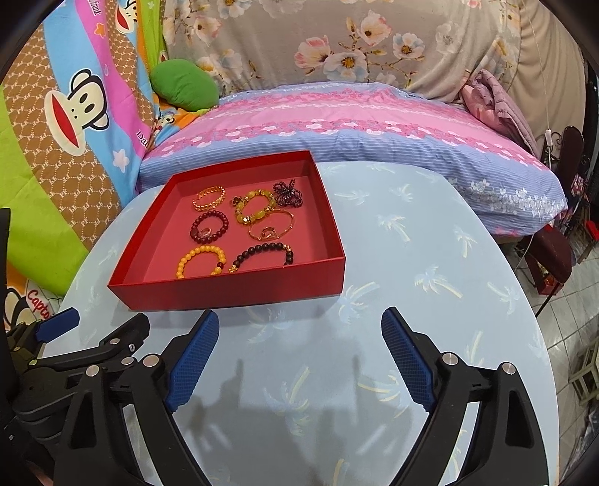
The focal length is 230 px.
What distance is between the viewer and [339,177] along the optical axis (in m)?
0.365

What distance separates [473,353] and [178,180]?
18.43 inches

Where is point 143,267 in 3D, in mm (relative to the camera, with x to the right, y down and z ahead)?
(-201, 20, 247)

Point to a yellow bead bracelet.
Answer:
(201,261)

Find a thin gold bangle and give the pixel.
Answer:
(271, 225)

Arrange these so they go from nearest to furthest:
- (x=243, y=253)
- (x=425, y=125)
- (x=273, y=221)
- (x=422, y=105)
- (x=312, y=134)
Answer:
(x=243, y=253)
(x=273, y=221)
(x=312, y=134)
(x=425, y=125)
(x=422, y=105)

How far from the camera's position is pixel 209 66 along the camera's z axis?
30.80 inches

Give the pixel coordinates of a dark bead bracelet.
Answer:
[261,256]

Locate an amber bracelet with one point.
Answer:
[252, 209]

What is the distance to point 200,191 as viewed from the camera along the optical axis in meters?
0.359

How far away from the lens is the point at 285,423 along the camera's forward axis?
137 mm

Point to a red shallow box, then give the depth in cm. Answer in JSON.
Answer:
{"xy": [239, 294], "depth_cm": 19.6}

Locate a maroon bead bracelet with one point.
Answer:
[209,225]

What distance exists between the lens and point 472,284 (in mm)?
199

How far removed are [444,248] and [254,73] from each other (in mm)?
1176

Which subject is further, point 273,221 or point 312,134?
point 312,134

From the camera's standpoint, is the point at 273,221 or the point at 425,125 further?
the point at 425,125

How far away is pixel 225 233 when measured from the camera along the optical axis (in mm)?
289

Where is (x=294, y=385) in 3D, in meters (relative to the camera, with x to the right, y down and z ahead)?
(-0.005, 0.104, 0.159)

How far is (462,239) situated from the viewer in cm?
24.6

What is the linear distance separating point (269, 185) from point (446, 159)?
0.376 m

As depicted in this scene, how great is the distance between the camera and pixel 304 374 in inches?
6.49

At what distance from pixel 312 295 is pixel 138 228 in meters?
0.232
